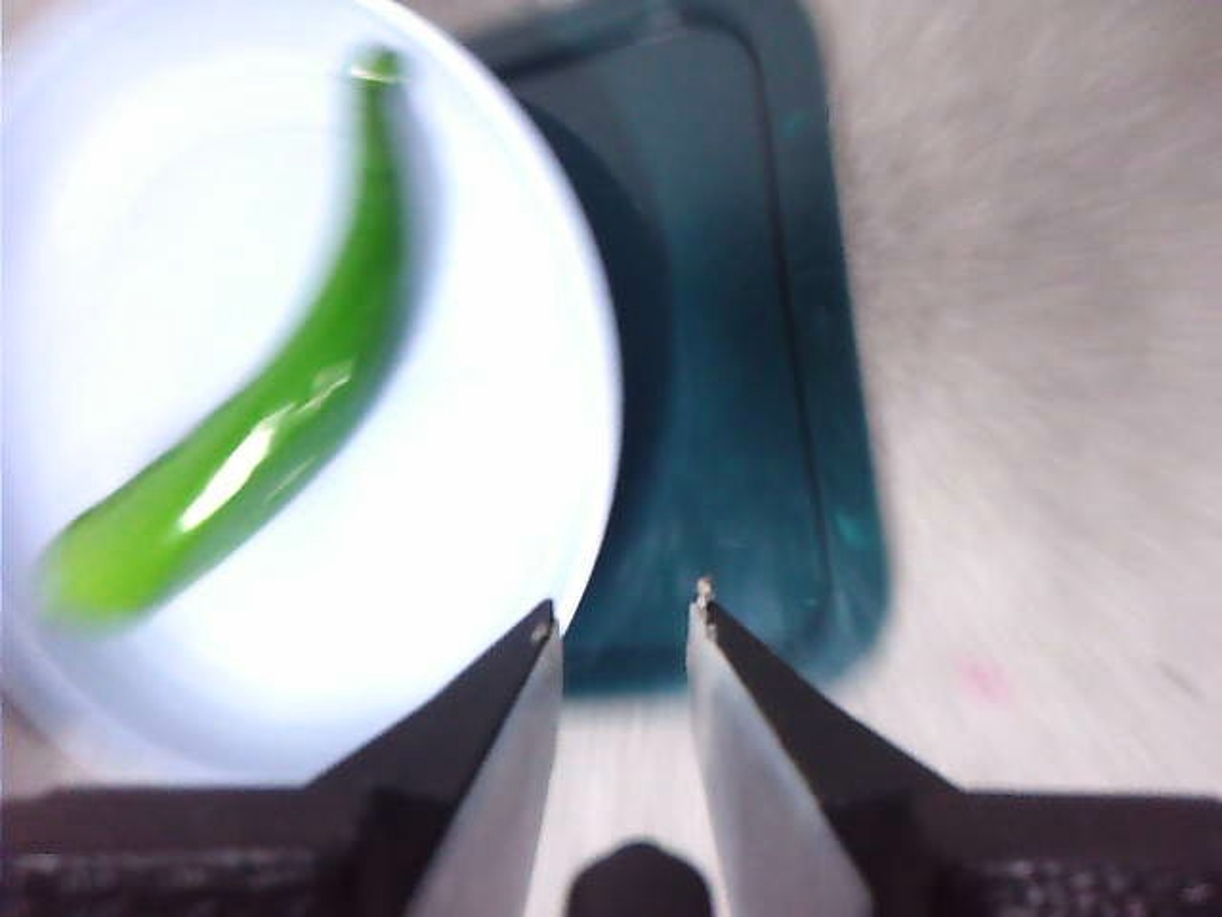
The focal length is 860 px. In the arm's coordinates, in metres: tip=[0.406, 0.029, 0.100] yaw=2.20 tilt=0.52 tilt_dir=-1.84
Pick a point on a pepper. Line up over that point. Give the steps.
Pepper: at (176, 520)
Where the gripper would land: (740, 597)
Offset right in the image ≈ -0.128 m
Offset up in the image ≈ 0.016 m
Image right, in the arm's axes = (cos(yaw), sin(yaw)) = (cos(2.20), sin(2.20)) = (-0.589, 0.808)
Image up, in the arm's axes = (-sin(yaw), cos(yaw)) = (-0.808, -0.589)
Move = offset right × image right + offset up × image up = -0.128 × (-0.589, 0.808) + 0.016 × (-0.808, -0.589) = (0.062, -0.113) m
Goal = tip + move = (0.406, 0.029) + (0.062, -0.113) = (0.468, -0.084) m
Distance to move = √(0.062² + (-0.113)²) = 0.129 m
Lined up already (within 0.02 m)? 0.129 ≥ 0.02, so no
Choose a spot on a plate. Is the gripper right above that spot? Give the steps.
Plate: at (180, 138)
Where the gripper would land: (740, 597)
Offset right in the image ≈ -0.138 m
Offset up in the image ≈ 0.111 m
Image right, in the arm's axes = (cos(yaw), sin(yaw)) = (cos(2.20), sin(2.20)) = (-0.589, 0.808)
Image up, in the arm's axes = (-sin(yaw), cos(yaw)) = (-0.808, -0.589)
Move = offset right × image right + offset up × image up = -0.138 × (-0.589, 0.808) + 0.111 × (-0.808, -0.589) = (-0.008, -0.177) m
Goal = tip + move = (0.406, 0.029) + (-0.008, -0.177) = (0.398, -0.148) m
Distance to move = √((-0.008)² + (-0.177)²) = 0.177 m
Lined up (within 0.02 m)? 0.177 ≥ 0.02, so no
